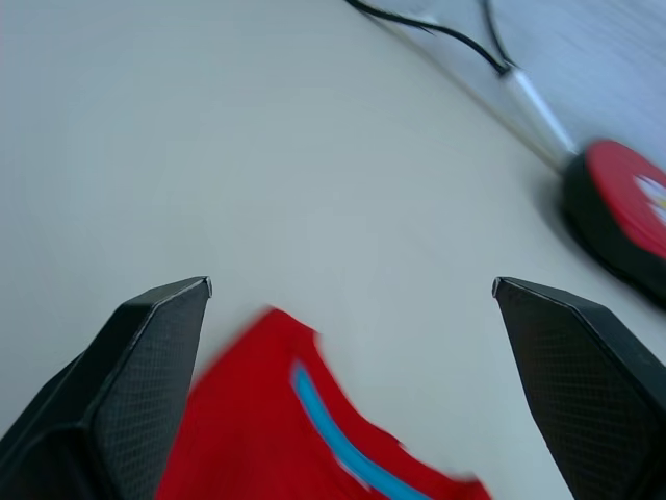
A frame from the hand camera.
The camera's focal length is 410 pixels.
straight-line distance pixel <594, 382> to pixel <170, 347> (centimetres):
7.4
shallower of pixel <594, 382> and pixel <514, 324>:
pixel <594, 382>
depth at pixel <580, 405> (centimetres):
6.9
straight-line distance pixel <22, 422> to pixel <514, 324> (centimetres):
9.4
